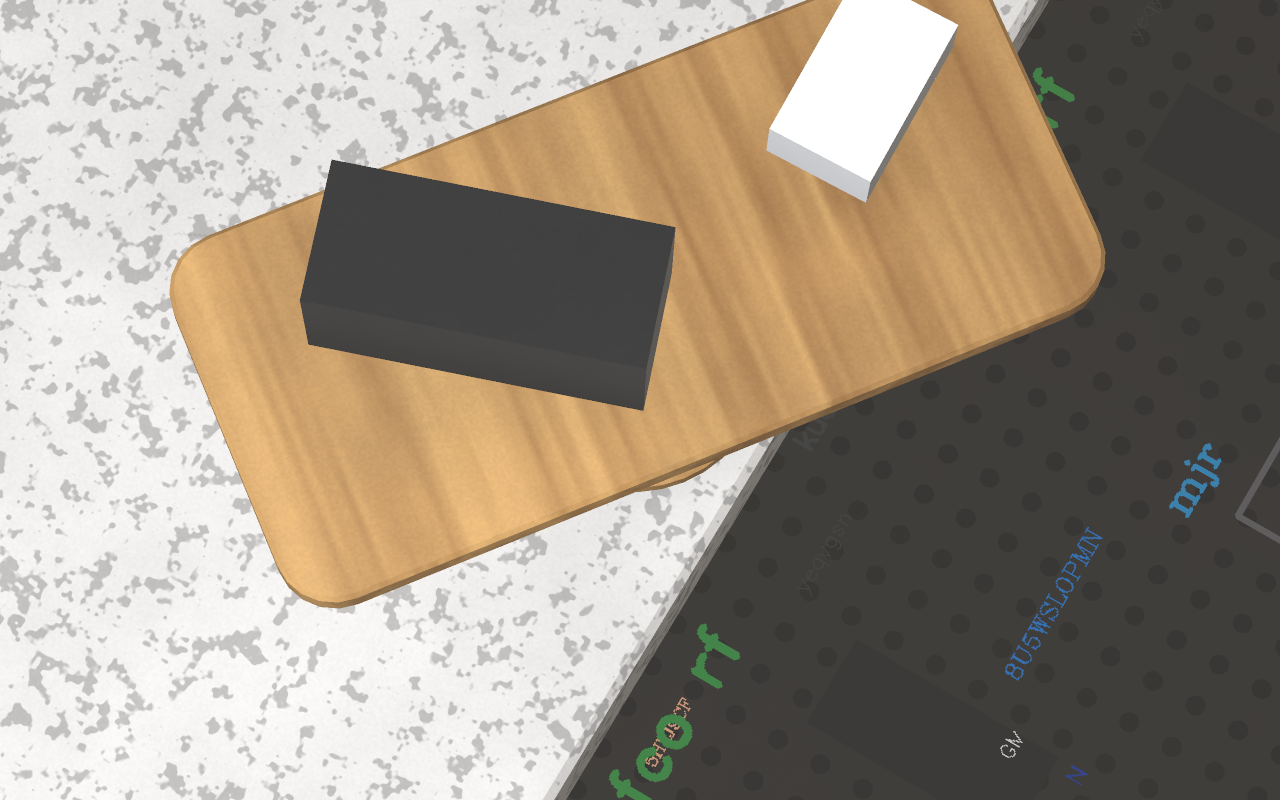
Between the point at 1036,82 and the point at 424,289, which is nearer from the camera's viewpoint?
the point at 424,289

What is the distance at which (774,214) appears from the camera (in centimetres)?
100.6

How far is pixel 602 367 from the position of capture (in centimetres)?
96.7

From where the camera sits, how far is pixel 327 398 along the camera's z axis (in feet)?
3.262

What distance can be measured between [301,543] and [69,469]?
0.102m

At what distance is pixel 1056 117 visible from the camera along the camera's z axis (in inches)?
75.38

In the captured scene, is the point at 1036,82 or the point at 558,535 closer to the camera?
the point at 558,535

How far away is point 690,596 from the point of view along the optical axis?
6.115 ft

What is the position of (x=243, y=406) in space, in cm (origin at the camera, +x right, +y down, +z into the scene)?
(-8.2, 0.1, 99.4)

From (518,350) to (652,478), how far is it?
45mm

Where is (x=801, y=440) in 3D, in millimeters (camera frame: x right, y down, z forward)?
(63, 16, 1880)

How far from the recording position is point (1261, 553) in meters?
1.872

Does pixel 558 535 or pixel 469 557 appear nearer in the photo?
pixel 469 557

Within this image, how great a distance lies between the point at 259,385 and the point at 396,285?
0.153ft

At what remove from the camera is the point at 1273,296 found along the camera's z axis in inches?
74.72

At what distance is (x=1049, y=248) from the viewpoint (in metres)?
1.005

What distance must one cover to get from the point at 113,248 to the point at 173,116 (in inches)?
1.33
